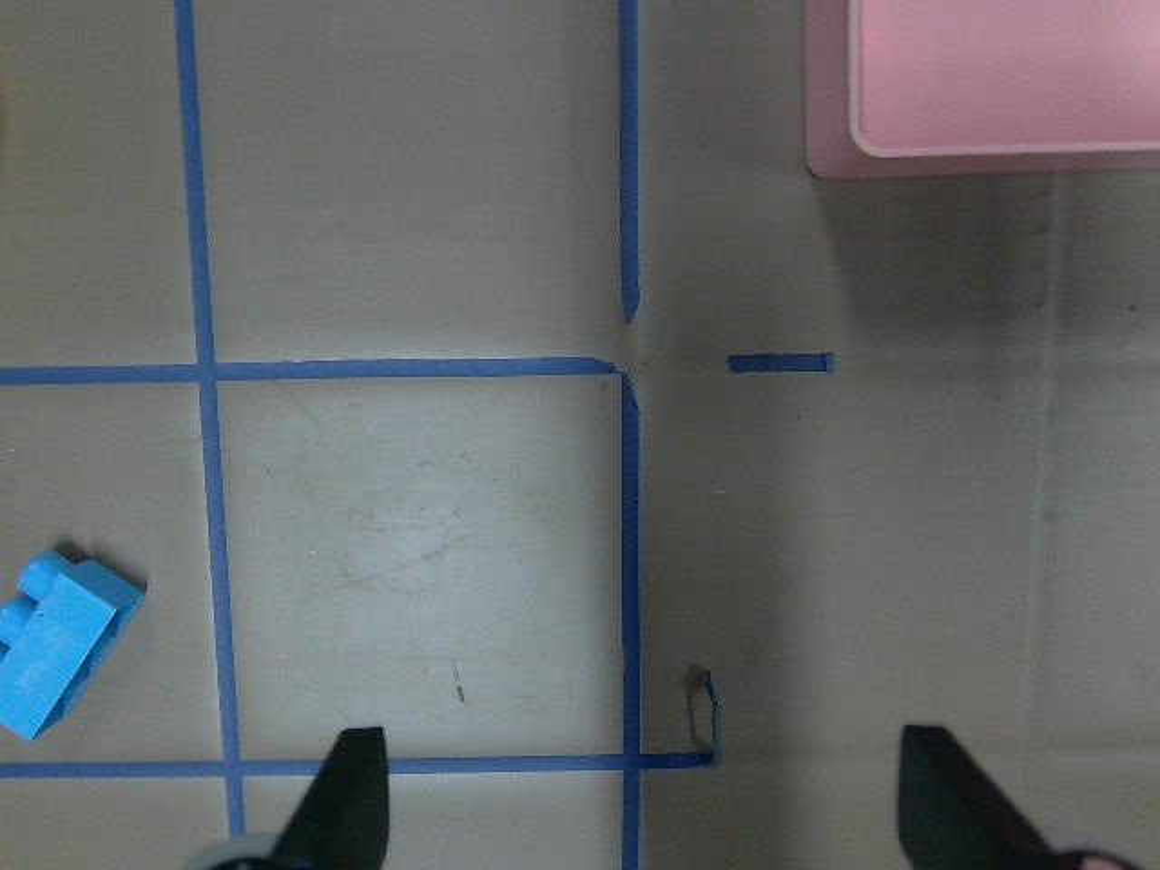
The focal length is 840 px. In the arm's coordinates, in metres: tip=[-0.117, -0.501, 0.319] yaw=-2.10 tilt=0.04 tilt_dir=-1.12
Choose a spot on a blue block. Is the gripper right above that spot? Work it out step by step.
Blue block: pixel (58, 629)
Where the gripper would land: (598, 492)
Error right in the picture ~ -0.299 m
Error up in the picture ~ -0.066 m
Picture right, in the arm's axes = (cos(yaw), sin(yaw)) = (cos(-2.10), sin(-2.10)) = (-0.505, -0.863)
Picture up, in the arm's axes = (-sin(yaw), cos(yaw)) = (0.863, -0.505)
Move = error right * picture right + error up * picture up = -0.299 * (-0.505, -0.863) + (-0.066) * (0.863, -0.505) = (0.094, 0.291) m
Goal = tip + move = (-0.117, -0.501) + (0.094, 0.291) = (-0.023, -0.210) m
Length of the move = sqrt(0.094**2 + 0.291**2) = 0.306 m
Lined up (within 0.02 m)? 0.306 >= 0.02, so no
